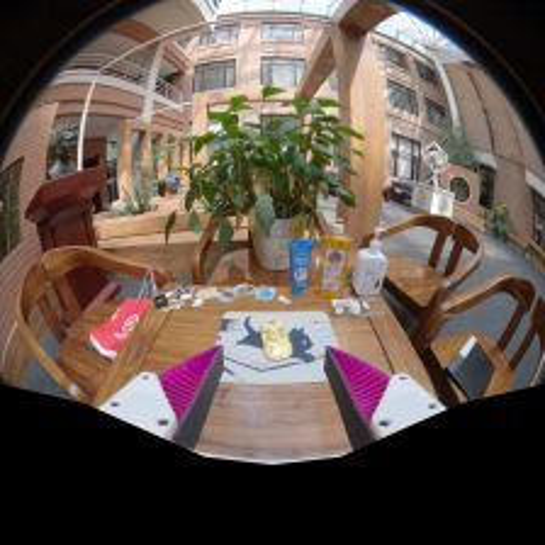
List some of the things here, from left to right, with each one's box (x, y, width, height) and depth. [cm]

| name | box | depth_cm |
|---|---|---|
| red bag | [90, 299, 61, 61] | 52.4 |
| green potted plant | [182, 95, 181, 175] | 95.1 |
| wooden chair | [192, 212, 136, 73] | 93.8 |
| small sticker | [197, 287, 22, 12] | 60.2 |
| small sticker | [219, 290, 17, 12] | 59.4 |
| small sticker | [255, 285, 20, 14] | 60.7 |
| blue tube | [290, 238, 24, 59] | 54.0 |
| orange liquid bottle | [314, 231, 39, 68] | 53.2 |
| white pump bottle | [353, 226, 34, 68] | 53.6 |
| wooden chair | [380, 214, 104, 114] | 95.1 |

